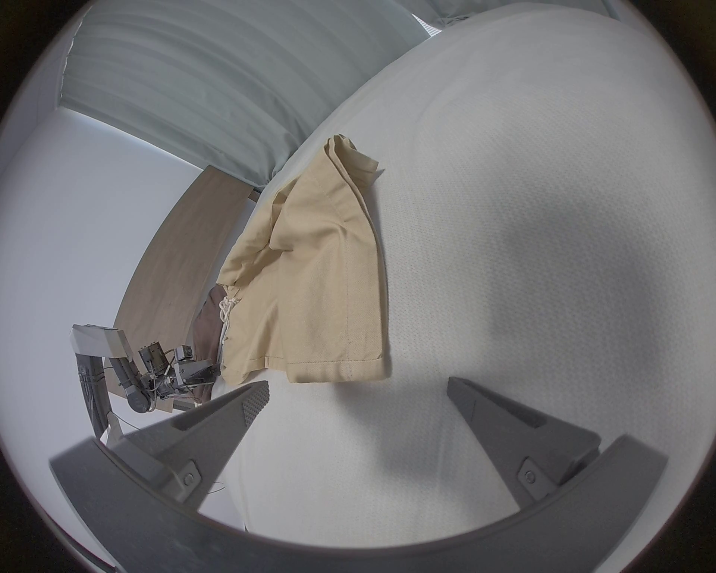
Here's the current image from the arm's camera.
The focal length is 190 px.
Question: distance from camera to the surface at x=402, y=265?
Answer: 10.9 centimeters

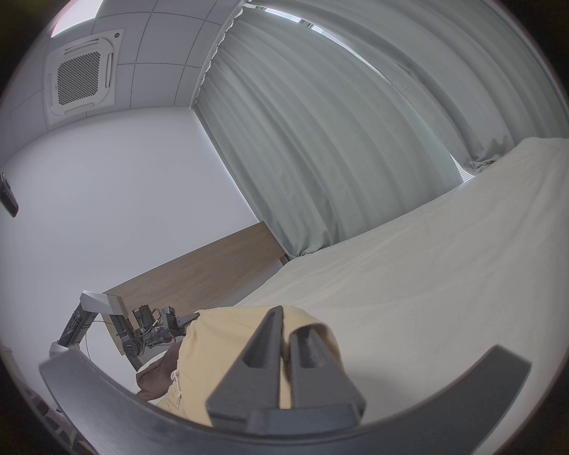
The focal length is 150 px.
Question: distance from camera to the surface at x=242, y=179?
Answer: 146.0 centimeters

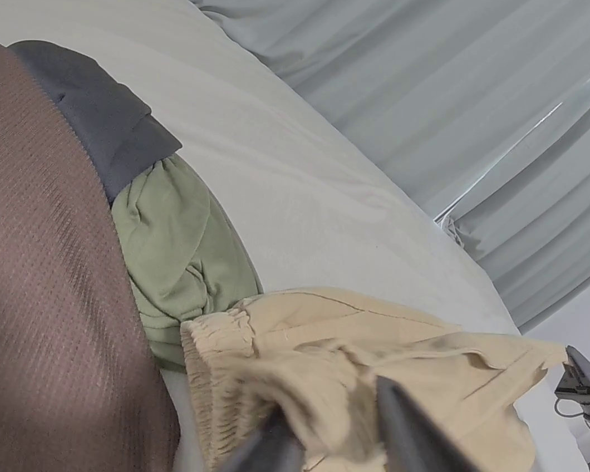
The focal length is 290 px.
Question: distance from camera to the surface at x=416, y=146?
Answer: 107.7 centimeters

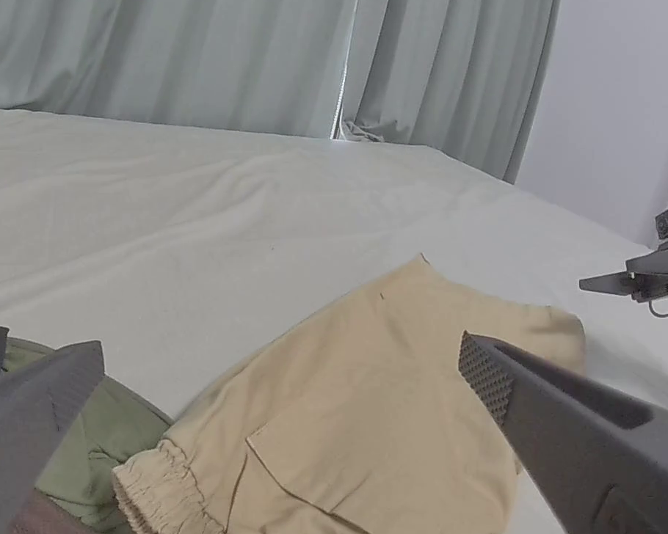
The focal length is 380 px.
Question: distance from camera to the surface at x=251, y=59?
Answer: 103.1 centimeters

